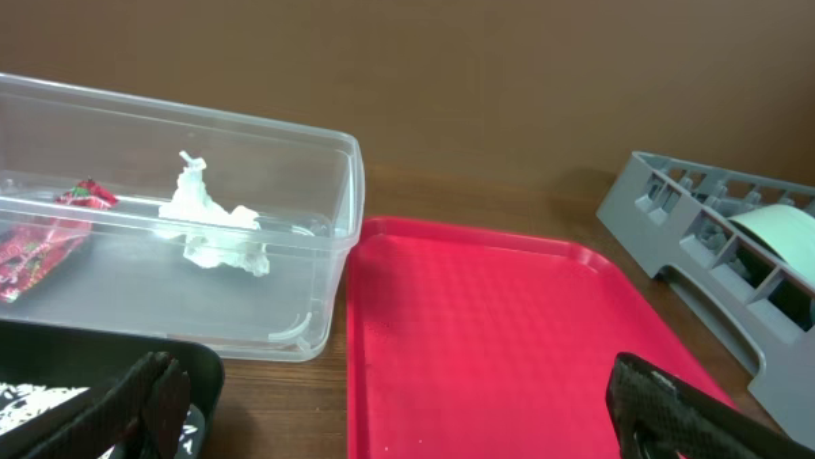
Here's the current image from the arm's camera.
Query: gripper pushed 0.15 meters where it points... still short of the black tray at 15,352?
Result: No.
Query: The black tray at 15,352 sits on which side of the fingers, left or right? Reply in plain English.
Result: To bring the tool in line with the black tray at 15,352, nudge it left.
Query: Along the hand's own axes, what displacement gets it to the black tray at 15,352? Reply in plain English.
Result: In the end effector's own frame, reaching the black tray at 15,352 takes a move of 0.210 meters left, 0.099 meters down and 0.112 meters forward.
